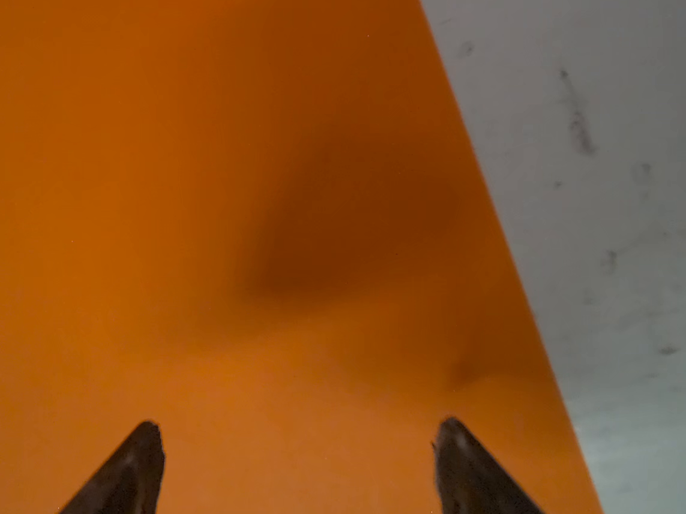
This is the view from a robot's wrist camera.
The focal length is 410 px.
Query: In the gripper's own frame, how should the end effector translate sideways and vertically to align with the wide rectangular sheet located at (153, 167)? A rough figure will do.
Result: left by 5 cm / up by 4 cm
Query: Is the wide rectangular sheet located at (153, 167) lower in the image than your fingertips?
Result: no
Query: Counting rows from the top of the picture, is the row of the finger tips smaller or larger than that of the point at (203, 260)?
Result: larger
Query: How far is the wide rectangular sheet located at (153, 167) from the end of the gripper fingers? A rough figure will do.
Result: 9 cm
